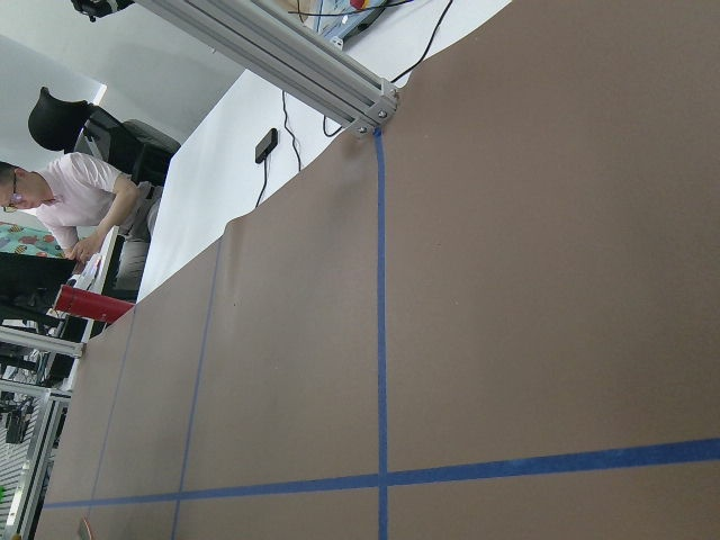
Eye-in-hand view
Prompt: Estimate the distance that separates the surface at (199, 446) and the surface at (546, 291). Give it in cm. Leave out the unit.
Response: 52.3

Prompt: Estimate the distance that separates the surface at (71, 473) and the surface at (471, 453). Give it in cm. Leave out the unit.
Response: 108.8

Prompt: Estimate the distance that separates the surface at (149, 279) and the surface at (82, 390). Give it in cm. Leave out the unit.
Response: 36.0

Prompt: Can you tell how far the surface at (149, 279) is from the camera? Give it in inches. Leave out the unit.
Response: 59.1

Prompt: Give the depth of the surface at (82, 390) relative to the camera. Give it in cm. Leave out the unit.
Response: 127.3

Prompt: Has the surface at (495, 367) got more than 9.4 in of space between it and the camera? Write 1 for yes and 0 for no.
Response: 1

